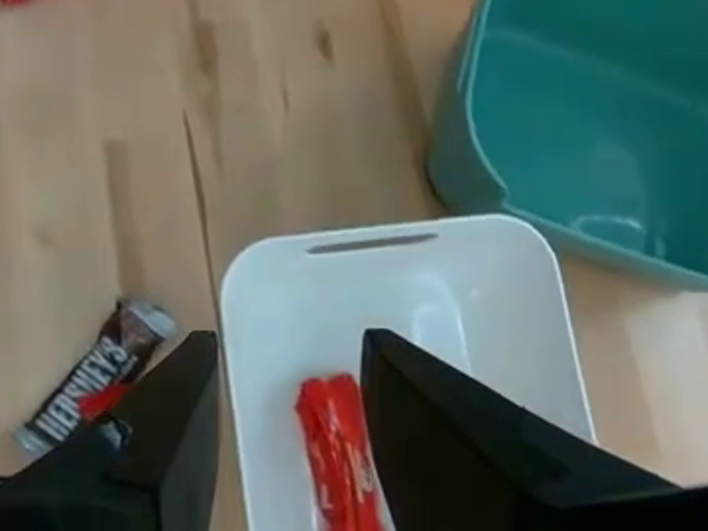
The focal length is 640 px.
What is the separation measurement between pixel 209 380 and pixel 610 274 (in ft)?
1.09

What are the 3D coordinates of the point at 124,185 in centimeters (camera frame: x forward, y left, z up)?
(30.9, 11.5, 4.0)

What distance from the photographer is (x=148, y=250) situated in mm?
306

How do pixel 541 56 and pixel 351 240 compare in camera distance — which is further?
pixel 541 56

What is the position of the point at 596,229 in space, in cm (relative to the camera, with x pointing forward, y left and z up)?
(37.6, -13.0, 2.0)

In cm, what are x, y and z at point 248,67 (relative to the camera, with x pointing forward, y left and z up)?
(34.0, 5.7, 10.7)

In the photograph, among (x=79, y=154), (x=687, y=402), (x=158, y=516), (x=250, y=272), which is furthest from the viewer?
(x=687, y=402)

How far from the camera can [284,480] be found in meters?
0.30

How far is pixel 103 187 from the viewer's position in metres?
0.31

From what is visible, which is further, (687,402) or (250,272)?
(687,402)

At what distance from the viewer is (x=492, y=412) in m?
0.08

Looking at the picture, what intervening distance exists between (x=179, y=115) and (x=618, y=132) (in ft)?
0.81

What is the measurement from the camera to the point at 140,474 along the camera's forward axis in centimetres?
5.8

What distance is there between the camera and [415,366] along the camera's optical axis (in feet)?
0.30

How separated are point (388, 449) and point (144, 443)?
1.64 inches

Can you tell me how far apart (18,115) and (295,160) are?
0.14 metres

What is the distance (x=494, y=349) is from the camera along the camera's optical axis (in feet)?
1.05

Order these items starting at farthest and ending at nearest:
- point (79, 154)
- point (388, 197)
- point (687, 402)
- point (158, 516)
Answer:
point (687, 402), point (388, 197), point (79, 154), point (158, 516)

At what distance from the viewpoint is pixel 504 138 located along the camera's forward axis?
0.37m

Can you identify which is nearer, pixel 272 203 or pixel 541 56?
pixel 272 203

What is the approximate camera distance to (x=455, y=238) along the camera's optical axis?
28.4 cm

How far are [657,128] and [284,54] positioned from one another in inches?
8.65

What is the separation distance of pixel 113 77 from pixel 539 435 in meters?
0.31
